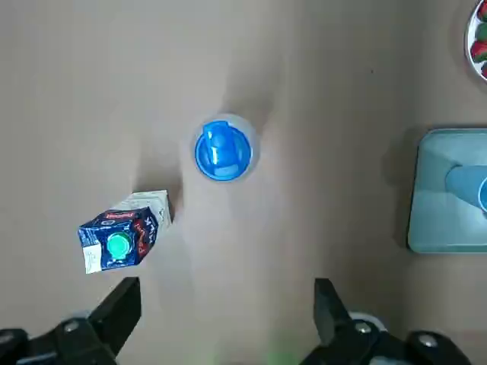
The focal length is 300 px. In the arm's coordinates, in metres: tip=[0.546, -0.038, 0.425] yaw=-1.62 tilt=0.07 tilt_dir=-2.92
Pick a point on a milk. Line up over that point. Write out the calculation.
Milk: pixel (122, 240)
Where the gripper would land: (240, 170)
Offset right in the image ≈ -0.160 m
Offset up in the image ≈ -0.068 m
Image right, in the arm's axes = (cos(yaw), sin(yaw)) = (cos(-1.62), sin(-1.62)) = (-0.049, -0.999)
Image up, in the arm's axes = (-sin(yaw), cos(yaw)) = (0.999, -0.049)
Move = offset right × image right + offset up × image up = -0.160 × (-0.049, -0.999) + (-0.068) × (0.999, -0.049) = (-0.060, 0.163) m
Goal = tip + move = (0.546, -0.038) + (-0.060, 0.163) = (0.486, 0.125) m
Distance to move = √((-0.060)² + 0.163²) = 0.174 m
Lined up before moving (within 0.02 m)? 0.174 ≥ 0.02, so no
